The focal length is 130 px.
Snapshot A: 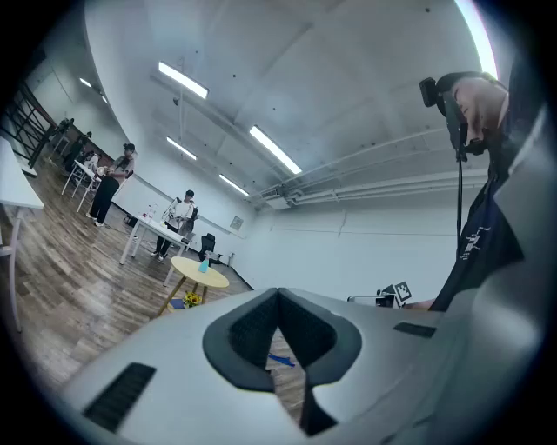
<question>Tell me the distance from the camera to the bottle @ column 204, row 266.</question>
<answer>The bottle @ column 204, row 266 sits about 1.31 meters away.</answer>
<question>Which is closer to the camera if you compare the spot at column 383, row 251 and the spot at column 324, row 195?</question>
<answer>The spot at column 383, row 251 is nearer.</answer>
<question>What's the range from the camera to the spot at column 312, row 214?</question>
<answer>4.28 meters, roughly.</answer>
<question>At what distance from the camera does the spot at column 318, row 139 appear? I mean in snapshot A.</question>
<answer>Close to 3.06 meters.</answer>
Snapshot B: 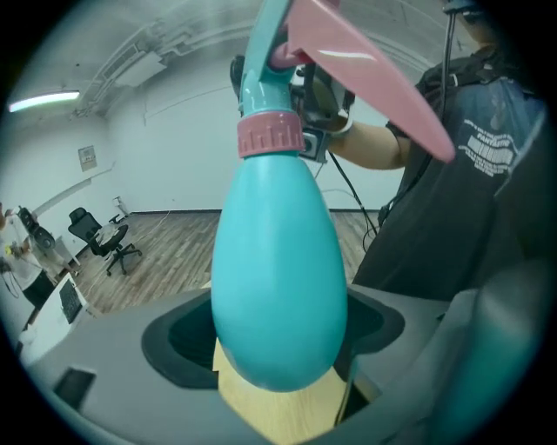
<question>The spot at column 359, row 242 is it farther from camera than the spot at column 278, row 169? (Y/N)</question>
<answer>Y</answer>
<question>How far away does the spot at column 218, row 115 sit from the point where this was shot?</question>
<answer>It's roughly 1.92 meters from the lens.</answer>
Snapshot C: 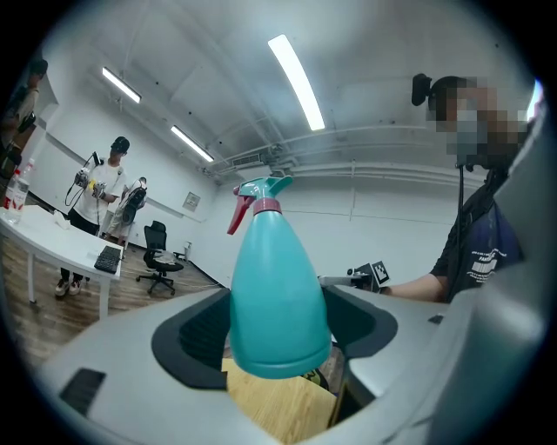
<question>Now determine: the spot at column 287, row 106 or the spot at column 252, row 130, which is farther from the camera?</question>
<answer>Looks like the spot at column 252, row 130.</answer>
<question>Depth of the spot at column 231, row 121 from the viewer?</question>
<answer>Approximately 2.86 meters.</answer>
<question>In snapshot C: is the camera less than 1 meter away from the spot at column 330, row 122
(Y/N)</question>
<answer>N</answer>
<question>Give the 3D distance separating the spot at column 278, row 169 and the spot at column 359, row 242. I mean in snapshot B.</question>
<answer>Approximately 2.30 meters.</answer>
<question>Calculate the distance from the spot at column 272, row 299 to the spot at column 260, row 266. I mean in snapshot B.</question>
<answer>Around 0.03 meters, point to point.</answer>
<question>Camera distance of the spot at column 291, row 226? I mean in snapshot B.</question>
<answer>Roughly 0.12 meters from the viewpoint.</answer>
